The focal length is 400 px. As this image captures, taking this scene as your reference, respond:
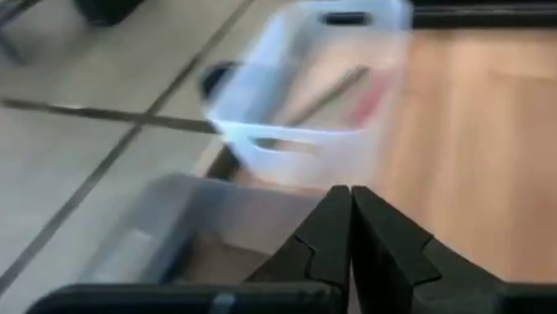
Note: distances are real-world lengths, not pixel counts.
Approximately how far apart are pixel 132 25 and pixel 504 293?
3.204m

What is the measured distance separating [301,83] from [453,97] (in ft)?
0.523

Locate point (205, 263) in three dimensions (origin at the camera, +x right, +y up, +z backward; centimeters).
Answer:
(-5.7, -8.5, -33.1)

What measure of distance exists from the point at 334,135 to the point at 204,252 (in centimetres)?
14.5

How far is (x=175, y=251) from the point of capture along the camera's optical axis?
322 mm

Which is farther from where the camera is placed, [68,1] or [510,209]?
[68,1]

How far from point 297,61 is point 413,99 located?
13.2cm

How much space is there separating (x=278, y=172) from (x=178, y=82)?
201.4 cm

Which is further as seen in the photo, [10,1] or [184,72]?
[10,1]

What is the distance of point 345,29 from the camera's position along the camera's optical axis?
429 mm

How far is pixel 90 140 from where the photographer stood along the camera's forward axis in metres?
2.075

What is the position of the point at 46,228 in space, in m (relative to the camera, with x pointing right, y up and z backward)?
(-0.928, -0.283, -1.719)

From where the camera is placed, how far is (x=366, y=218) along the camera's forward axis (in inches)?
3.33

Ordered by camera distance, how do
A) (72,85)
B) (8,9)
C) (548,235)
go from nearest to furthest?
(548,235) < (72,85) < (8,9)

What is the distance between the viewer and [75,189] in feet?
6.034

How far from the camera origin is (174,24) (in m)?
2.750

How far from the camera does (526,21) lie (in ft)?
1.358

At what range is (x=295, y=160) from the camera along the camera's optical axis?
0.325 metres

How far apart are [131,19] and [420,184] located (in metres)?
3.109

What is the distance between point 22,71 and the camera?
9.427ft

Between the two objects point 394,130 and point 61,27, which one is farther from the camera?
point 61,27

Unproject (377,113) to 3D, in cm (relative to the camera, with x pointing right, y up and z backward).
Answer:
(9.8, 4.3, -38.6)

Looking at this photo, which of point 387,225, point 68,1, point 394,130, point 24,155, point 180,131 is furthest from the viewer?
point 68,1
